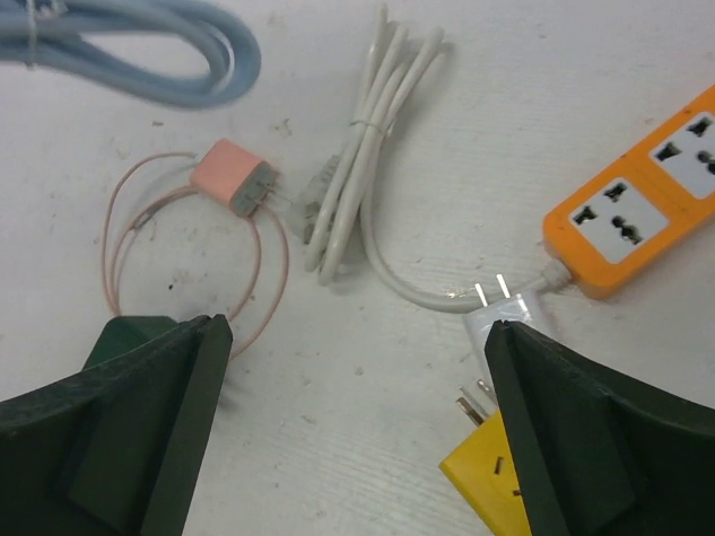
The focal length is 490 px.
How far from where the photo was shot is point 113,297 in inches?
15.35

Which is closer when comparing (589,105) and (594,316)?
(594,316)

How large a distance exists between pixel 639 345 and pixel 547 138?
0.423ft

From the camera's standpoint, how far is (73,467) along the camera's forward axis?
0.075 metres

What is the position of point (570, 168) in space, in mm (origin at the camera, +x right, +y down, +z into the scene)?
(124, -58, 281)

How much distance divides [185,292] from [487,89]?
0.254 m

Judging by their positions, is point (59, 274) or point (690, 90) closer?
point (690, 90)

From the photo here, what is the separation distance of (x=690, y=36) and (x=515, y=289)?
0.176 meters

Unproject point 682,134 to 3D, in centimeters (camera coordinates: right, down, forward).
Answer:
(15.9, -6.5, 23.4)

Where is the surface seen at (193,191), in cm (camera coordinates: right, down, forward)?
(-12.5, -5.9, 37.8)

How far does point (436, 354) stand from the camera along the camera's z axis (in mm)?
288

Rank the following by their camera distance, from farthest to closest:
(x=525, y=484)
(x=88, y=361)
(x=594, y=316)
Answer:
1. (x=88, y=361)
2. (x=594, y=316)
3. (x=525, y=484)

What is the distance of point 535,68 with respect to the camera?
30.1cm

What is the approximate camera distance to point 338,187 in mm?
290

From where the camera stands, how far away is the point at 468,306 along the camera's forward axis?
0.928ft

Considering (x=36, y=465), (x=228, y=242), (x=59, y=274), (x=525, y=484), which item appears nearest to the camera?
(x=36, y=465)

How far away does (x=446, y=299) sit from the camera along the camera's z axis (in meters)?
0.289

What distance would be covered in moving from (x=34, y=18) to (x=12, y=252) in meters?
0.335

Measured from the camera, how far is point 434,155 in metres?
0.315

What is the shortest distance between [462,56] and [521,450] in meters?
0.275

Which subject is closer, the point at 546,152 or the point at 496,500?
the point at 496,500

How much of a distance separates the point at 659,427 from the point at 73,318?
17.05 inches

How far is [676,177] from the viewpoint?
0.760 feet
